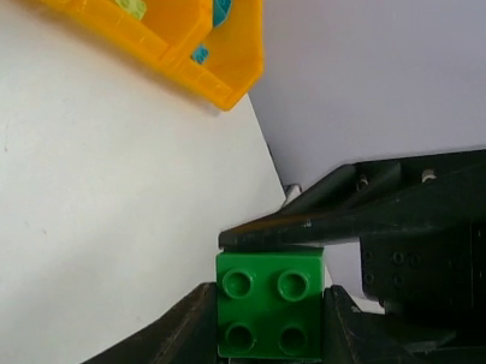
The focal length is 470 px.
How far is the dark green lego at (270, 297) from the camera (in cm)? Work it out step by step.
Actual size: about 3.1 cm
Endpoints: (270, 252), (270, 358)
Size in pixels = 358 - 252 = 106 px
Distance from the camera = focal length * actual size / size in pixels = 470 * 3.1 / 106 = 13.7 cm
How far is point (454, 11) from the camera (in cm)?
58.9
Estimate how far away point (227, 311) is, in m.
0.137
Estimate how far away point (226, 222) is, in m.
0.615
